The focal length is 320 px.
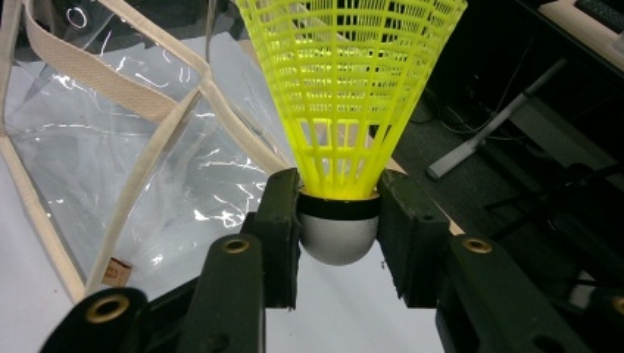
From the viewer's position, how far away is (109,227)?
22.4 centimetres

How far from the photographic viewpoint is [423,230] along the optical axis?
7.1cm

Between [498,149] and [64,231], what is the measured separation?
1879 mm

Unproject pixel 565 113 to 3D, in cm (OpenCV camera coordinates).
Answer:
(103.1, -25.2, 128.6)

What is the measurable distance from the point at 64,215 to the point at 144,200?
0.068 m

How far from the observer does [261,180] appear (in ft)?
1.253

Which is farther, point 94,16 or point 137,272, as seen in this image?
point 137,272

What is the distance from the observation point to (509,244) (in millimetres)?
1323

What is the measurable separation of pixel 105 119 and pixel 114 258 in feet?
0.603

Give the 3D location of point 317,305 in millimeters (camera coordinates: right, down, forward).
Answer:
(6, 128, 317)

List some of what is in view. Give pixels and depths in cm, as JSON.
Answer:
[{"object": "bag", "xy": [125, 147], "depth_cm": 34.8}]

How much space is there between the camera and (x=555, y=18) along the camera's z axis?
2.587 feet

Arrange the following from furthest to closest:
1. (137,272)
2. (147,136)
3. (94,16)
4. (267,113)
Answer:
(267,113) > (147,136) > (137,272) > (94,16)

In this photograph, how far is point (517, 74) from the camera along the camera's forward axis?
1.460 meters

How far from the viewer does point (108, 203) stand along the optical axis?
1.022ft

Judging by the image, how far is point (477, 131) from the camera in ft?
5.452
